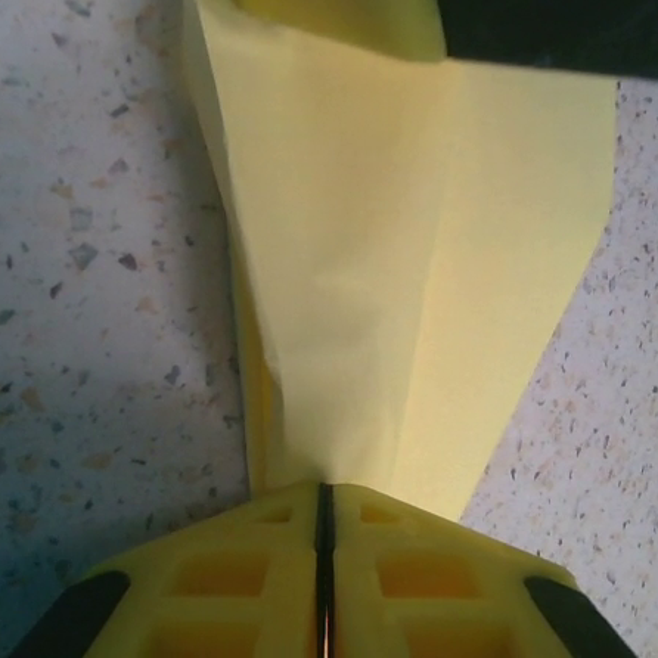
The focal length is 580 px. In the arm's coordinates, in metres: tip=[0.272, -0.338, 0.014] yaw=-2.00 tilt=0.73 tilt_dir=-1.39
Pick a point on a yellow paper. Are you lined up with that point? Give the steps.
Yellow paper: pixel (416, 207)
Spot straight below the gripper: (314, 507)
Gap right in the picture ≈ 0.022 m
Gap up in the picture ≈ 0.051 m
Picture right, in the arm's axes = (cos(yaw), sin(yaw)) = (cos(-2.00), sin(-2.00)) = (-0.416, -0.909)
Picture up, in the arm's axes = (-sin(yaw), cos(yaw)) = (0.909, -0.416)
Move = gap right * picture right + gap up * picture up = 0.022 * (-0.416, -0.909) + 0.051 * (0.909, -0.416) = (0.037, -0.041) m
Target = tip + move = (0.272, -0.338) + (0.037, -0.041) = (0.309, -0.379) m
Distance to move = sqrt(0.037^2 + (-0.041)^2) = 0.055 m
Lined up (within 0.02 m)? 0.055 >= 0.02, so no
